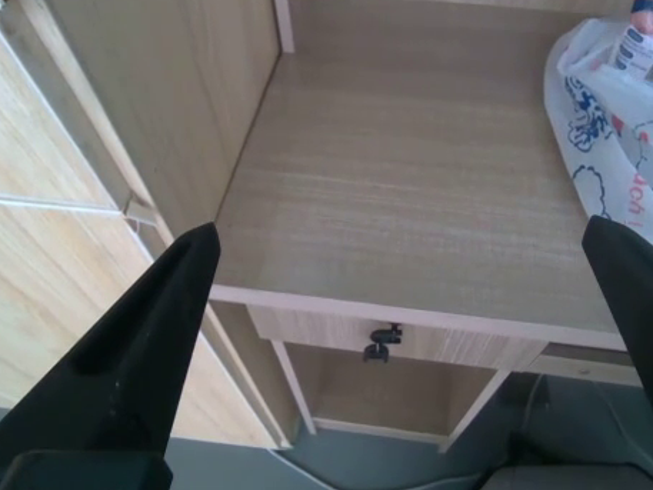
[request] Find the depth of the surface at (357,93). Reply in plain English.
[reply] From the viewpoint of this photo, the surface at (357,93) is 52.3 centimeters away.
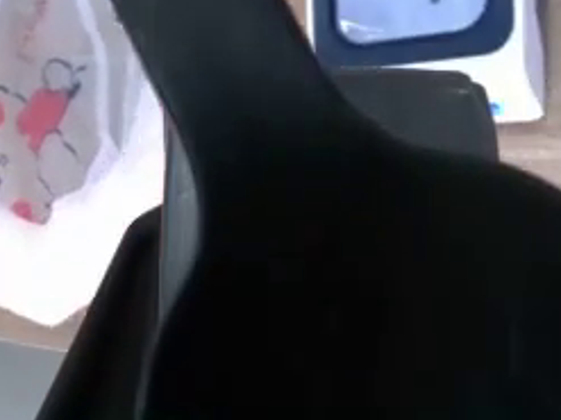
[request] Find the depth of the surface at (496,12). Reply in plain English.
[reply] From the viewpoint of this photo, the surface at (496,12) is 31.2 centimeters away.
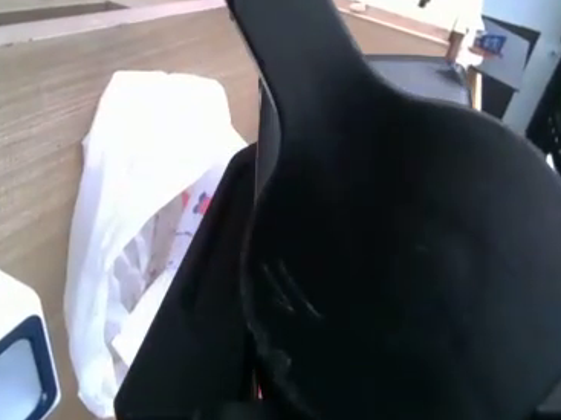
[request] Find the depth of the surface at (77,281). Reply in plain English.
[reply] From the viewpoint of this photo, the surface at (77,281) is 40.6 centimeters away.
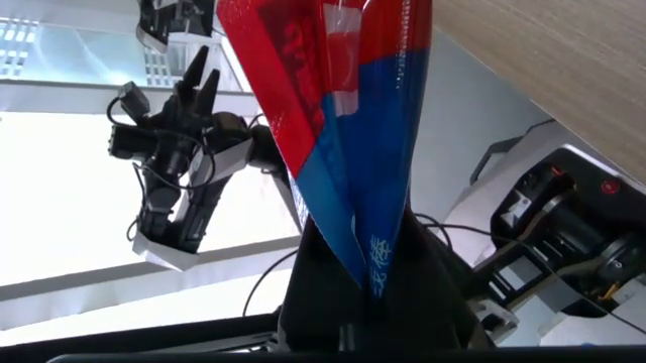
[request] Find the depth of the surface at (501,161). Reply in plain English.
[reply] From the viewpoint of this photo, the surface at (501,161) is 94.6 centimeters away.
